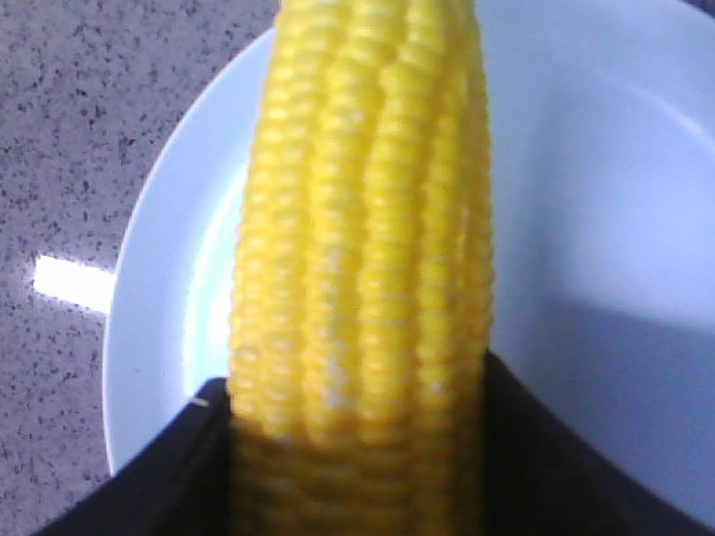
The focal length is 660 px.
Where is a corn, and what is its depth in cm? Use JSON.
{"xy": [361, 318], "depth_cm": 8.9}
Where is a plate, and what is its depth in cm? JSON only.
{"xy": [637, 113], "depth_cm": 13.1}
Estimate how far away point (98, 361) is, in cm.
22.1
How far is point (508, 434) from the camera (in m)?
0.091
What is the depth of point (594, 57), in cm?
13.4
